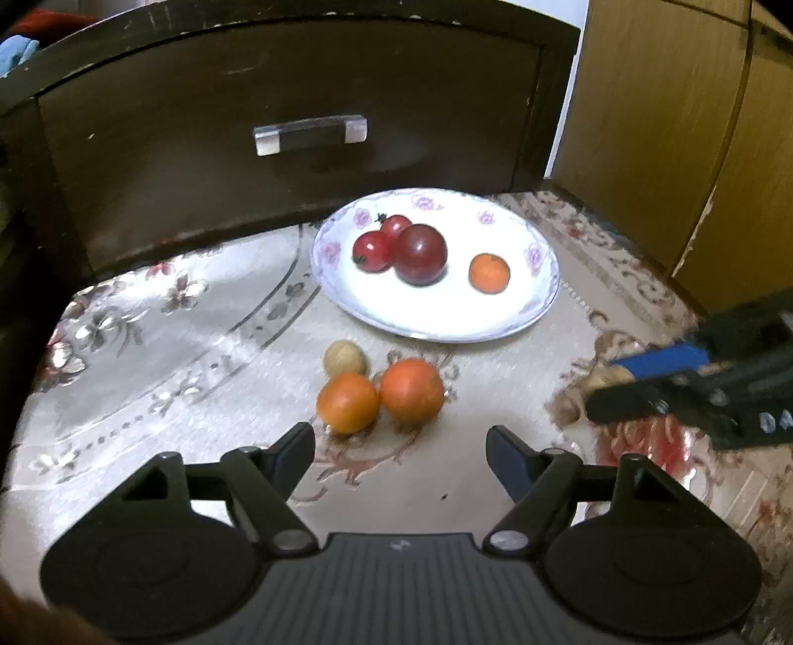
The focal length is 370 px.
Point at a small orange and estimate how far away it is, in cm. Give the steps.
Location: (488, 272)
Edges: (469, 267), (509, 280)
Apparent size = sqrt((509 - 469)^2 + (280 - 267)^2) = 42 px
Real size ≈ 3.1 cm
Distance from the camera = focal length * real size / apparent size = 370 * 3.1 / 42 = 27.3 cm
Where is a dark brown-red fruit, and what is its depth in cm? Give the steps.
Location: (420, 254)
Edges: (419, 224), (419, 285)
Apparent size = 285 - 224 = 61 px
Real size ≈ 4.3 cm
Distance from the camera = focal length * real size / apparent size = 370 * 4.3 / 61 = 26.1 cm
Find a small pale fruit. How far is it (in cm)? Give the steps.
Location: (342, 356)
Edges: (323, 360), (364, 356)
Apparent size = sqrt((364 - 323)^2 + (360 - 356)^2) = 41 px
Real size ≈ 2.4 cm
Distance from the camera = focal length * real size / apparent size = 370 * 2.4 / 41 = 21.7 cm
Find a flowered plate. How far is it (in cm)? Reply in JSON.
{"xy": [447, 310], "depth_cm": 25.6}
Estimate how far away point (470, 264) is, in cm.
26.4
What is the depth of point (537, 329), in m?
0.257
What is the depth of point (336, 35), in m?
0.205
